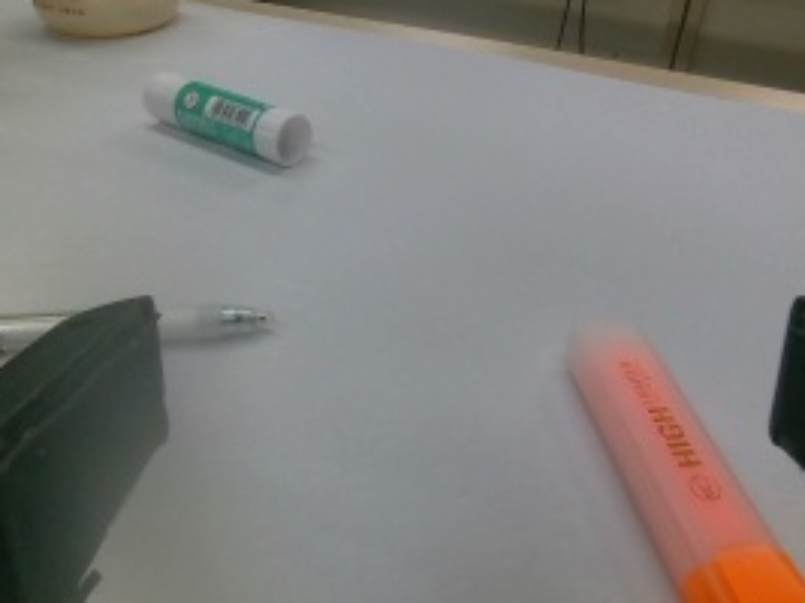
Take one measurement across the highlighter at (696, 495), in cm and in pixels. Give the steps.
Actual size ≈ 2.4 cm
Opposite edges: (645, 530), (731, 473)
Size in pixels = √((731 - 645)² + (530 - 473)²) = 103 px
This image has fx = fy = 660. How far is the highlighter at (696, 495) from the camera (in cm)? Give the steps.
Distance from the camera = focal length × actual size / size in pixels = 660 × 2.4 / 103 = 15.4 cm
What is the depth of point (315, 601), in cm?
14.3
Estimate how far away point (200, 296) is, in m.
0.229
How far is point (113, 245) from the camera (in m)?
0.255
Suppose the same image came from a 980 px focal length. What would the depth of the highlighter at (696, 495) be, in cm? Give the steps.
Distance from the camera = focal length × actual size / size in pixels = 980 × 2.4 / 103 = 22.8 cm
